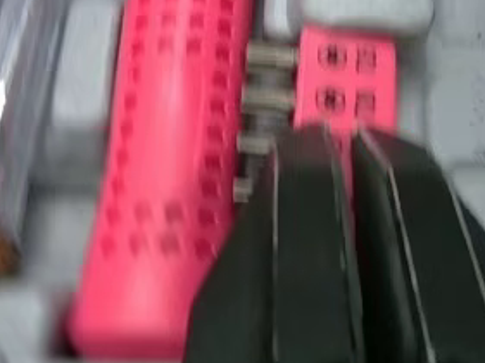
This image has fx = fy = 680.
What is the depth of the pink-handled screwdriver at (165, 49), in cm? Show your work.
Actual size ≈ 2.2 cm
Endpoints: (119, 41), (246, 65)
Apparent size = √((246 − 119)² + (65 − 41)²) = 129 px
Depth = focal length × actual size / apparent size = 680 × 2.2 / 129 = 11.6 cm
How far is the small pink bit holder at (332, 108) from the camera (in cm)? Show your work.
Actual size ≈ 1.6 cm
Endpoints: (296, 105), (396, 114)
Apparent size = √((396 − 296)² + (114 − 105)²) = 100 px
Depth = focal length × actual size / apparent size = 680 × 1.6 / 100 = 10.9 cm
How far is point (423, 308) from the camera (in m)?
0.060
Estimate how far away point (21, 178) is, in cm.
10.9
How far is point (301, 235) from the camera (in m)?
0.069
